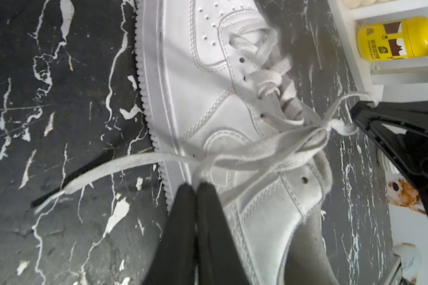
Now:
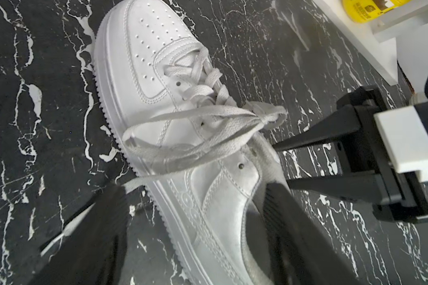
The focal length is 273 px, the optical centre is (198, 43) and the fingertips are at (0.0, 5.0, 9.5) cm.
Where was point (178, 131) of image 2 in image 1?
[230, 115]
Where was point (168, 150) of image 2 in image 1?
[212, 132]
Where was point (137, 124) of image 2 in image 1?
[181, 90]
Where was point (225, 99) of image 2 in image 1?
[292, 97]
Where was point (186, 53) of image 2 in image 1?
[255, 28]
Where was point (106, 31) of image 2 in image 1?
out of view
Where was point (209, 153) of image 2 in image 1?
[273, 156]
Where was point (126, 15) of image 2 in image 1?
out of view
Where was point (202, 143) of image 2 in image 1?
[261, 139]
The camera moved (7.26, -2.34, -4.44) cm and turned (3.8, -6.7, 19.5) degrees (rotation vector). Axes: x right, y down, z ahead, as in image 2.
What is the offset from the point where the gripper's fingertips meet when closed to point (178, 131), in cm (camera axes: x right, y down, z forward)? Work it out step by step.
Match in image 1: (230, 115)
Lens distortion: small
With the camera's turn undone = (230, 115) rotated by (-3.8, 6.7, -19.5) degrees = (290, 115)
Disparity in x = 290 - 178 = 112 px
Pixels from centre = 290 - 198 = 92 px
Depth = (focal length * move right - pixels from centre * move ahead) / disparity = (273 * 7.26 - 92 * (-4.44)) / 112 = (1981.98 - (-408.48)) / 112 = 2390.46 / 112 = 21.3 cm
Right of the camera: about -1.5 cm
Down from the camera: about 6.4 cm
Offset = (right, down, depth) - fingertips = (-1.5, 6.4, 21.3) - (0.0, 5.0, 9.5) = (-1.5, 1.4, 11.8) cm
Between the fingers? no
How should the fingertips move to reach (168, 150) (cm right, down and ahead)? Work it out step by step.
Match in image 1: (212, 132)
Lens distortion: small
With the camera's turn undone = (212, 132) rotated by (-3.8, 6.7, -19.5) degrees = (278, 138)
Disparity in x = 278 - 168 = 110 px
Pixels from centre = 278 - 198 = 80 px
Depth = (focal length * move right - pixels from centre * move ahead) / disparity = (273 * 7.26 - 80 * (-4.44)) / 110 = (1981.98 - (-355.2)) / 110 = 2337.18 / 110 = 21.2 cm
Right of the camera: about -2.3 cm
Down from the camera: about 7.8 cm
Offset = (right, down, depth) - fingertips = (-2.3, 7.8, 21.2) - (0.0, 5.0, 9.5) = (-2.3, 2.8, 11.7) cm
Between the fingers? no
